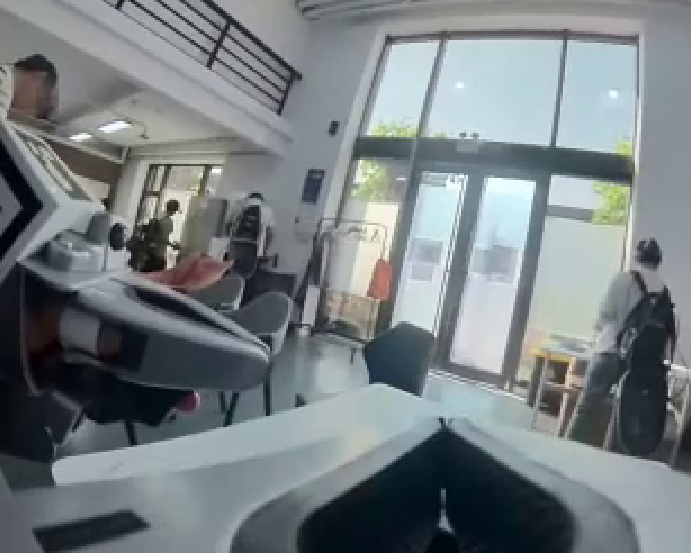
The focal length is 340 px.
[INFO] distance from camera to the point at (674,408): 5 feet
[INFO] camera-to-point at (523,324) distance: 10 feet
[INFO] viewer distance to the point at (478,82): 12 feet
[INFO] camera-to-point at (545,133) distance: 10 feet
